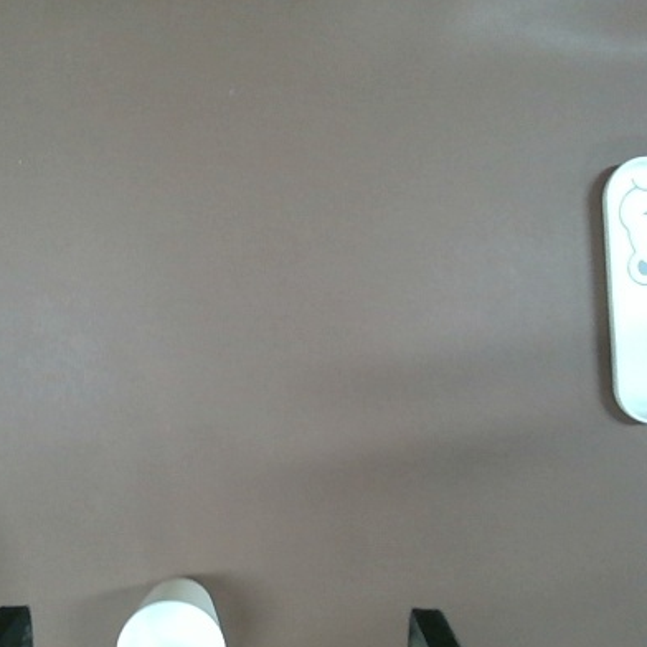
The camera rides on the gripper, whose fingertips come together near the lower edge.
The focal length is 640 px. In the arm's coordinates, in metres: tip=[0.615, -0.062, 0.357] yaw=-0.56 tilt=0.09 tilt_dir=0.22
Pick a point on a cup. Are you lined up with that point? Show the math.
Cup: pixel (169, 646)
Going straight down, the gripper lands at: (221, 467)
Offset right in the image ≈ -0.039 m
Offset up in the image ≈ -0.112 m
Image right, in the arm's axes = (cos(yaw), sin(yaw)) = (cos(-0.56), sin(-0.56)) = (0.847, -0.531)
Image up, in the arm's axes = (-sin(yaw), cos(yaw)) = (0.531, 0.847)
Move = offset right * image right + offset up * image up = -0.039 * (0.847, -0.531) + (-0.112) * (0.531, 0.847) = (-0.093, -0.074) m
New position = tip + move = (0.615, -0.062) + (-0.093, -0.074) = (0.522, -0.136) m
Distance to move = sqrt((-0.093)^2 + (-0.074)^2) = 0.119 m
Lined up (within 0.02 m)? 0.119 >= 0.02, so no
